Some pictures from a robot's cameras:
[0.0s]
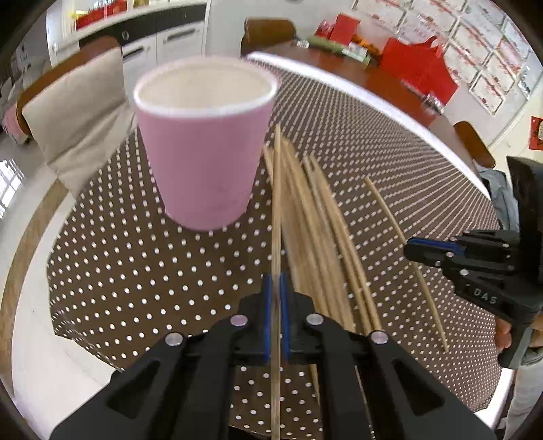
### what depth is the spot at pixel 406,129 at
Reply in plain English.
The spot at pixel 406,129 lies at roughly 33.4cm from the camera.

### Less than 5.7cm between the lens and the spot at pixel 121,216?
no

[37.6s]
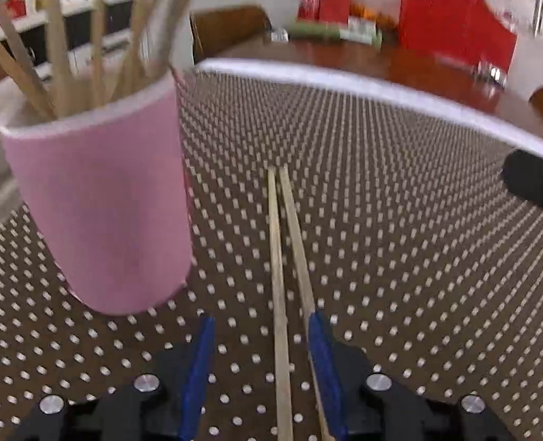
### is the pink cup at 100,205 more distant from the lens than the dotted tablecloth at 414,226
no

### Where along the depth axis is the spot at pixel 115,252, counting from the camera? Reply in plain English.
The depth of the spot at pixel 115,252 is 12.8cm.

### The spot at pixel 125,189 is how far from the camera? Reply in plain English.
The spot at pixel 125,189 appears at a camera distance of 11.3cm.

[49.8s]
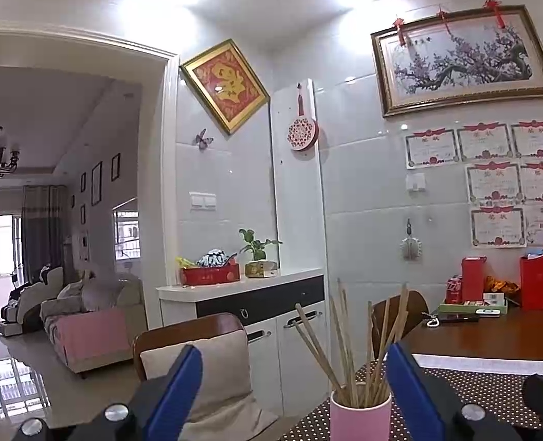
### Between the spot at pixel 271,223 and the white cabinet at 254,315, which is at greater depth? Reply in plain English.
Out of the spot at pixel 271,223 and the white cabinet at 254,315, the one further from the camera is the spot at pixel 271,223.

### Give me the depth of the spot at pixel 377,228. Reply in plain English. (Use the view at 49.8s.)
Seen from the camera, the spot at pixel 377,228 lies at a depth of 155.1cm.

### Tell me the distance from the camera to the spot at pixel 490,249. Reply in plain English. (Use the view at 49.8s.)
The camera sees the spot at pixel 490,249 at a depth of 115.6cm.

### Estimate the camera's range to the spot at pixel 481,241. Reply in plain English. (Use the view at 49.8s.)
Looking through the camera, the spot at pixel 481,241 is about 118.8cm away.

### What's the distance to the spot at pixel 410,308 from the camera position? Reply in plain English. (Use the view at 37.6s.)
The distance from the camera to the spot at pixel 410,308 is 16.6cm.

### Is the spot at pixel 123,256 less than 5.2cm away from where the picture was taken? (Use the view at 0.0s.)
no

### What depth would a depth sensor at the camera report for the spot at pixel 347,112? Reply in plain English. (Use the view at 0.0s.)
The camera is separated from the spot at pixel 347,112 by 28.6cm.

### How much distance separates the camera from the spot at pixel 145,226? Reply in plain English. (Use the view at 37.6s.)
As far as I can tell, the spot at pixel 145,226 is 13.0cm from the camera.

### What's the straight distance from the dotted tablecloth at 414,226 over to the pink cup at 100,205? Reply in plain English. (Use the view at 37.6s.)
Straight-line distance, the dotted tablecloth at 414,226 to the pink cup at 100,205: 20.1cm.

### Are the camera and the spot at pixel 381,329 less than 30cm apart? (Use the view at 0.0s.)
yes

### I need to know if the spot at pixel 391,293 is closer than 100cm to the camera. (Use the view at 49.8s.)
no

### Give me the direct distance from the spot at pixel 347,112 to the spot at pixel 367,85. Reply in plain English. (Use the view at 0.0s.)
Between the spot at pixel 347,112 and the spot at pixel 367,85, the distance is 26.9cm.

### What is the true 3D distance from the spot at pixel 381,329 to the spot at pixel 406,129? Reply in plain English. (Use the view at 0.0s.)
The vector from the spot at pixel 381,329 to the spot at pixel 406,129 has a length of 39.8cm.

